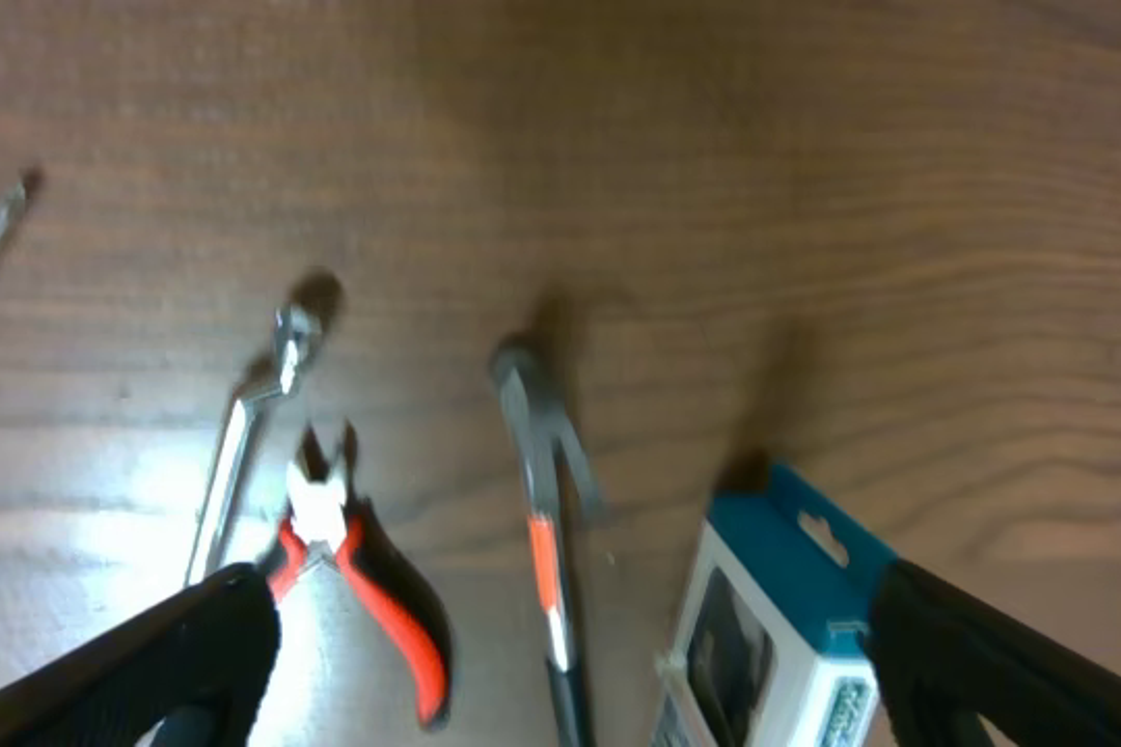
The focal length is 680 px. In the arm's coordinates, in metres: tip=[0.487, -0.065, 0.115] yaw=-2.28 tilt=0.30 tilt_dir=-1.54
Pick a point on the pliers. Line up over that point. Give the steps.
Pliers: at (331, 530)
Spot straight below the gripper: (472, 397)
Gap right in the image ≈ -0.043 m
Gap up in the image ≈ -0.037 m
Image right, in the arm's axes = (cos(yaw), sin(yaw)) = (cos(-2.28), sin(-2.28)) = (-0.651, -0.759)
Image up, in the arm's axes = (-sin(yaw), cos(yaw)) = (0.759, -0.651)
Move = gap right × image right + gap up × image up = -0.043 × (-0.651, -0.759) + (-0.037) × (0.759, -0.651) = (0.000, 0.057) m
Target = tip + move = (0.487, -0.065) + (0.000, 0.057) = (0.487, -0.008) m
Length of the move = √(0.000² + 0.057²) = 0.057 m
Already lined up (within 0.02 m)? 0.057 ≥ 0.02, so no
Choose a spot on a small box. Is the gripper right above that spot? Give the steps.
Small box: at (764, 671)
Spot straight below the gripper: (472, 397)
Gap right in the image ≈ 0.074 m
Gap up in the image ≈ -0.066 m
Image right, in the arm's axes = (cos(yaw), sin(yaw)) = (cos(-2.28), sin(-2.28)) = (-0.651, -0.759)
Image up, in the arm's axes = (-sin(yaw), cos(yaw)) = (0.759, -0.651)
Move = gap right × image right + gap up × image up = 0.074 × (-0.651, -0.759) + (-0.066) × (0.759, -0.651) = (-0.098, -0.013) m
Target = tip + move = (0.487, -0.065) + (-0.098, -0.013) = (0.389, -0.078) m
Length of the move = √((-0.098)² + (-0.013)²) = 0.099 m
Lined up (within 0.02 m)? 0.099 ≥ 0.02, so no
